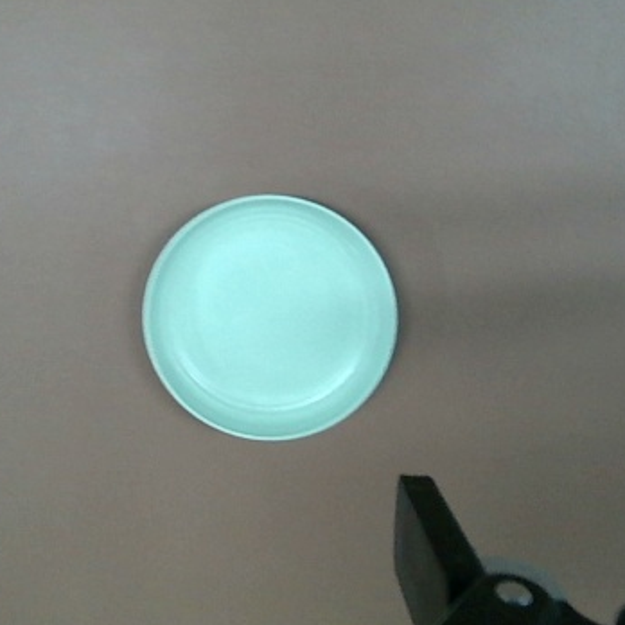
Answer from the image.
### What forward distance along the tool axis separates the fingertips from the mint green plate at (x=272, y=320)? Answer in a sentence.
Depth-wise, along the approach, the mint green plate at (x=272, y=320) lies in front of the fingers by 40.8 cm.

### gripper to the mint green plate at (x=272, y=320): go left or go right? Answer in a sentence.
Compared with the jaws, the mint green plate at (x=272, y=320) is off to the right.

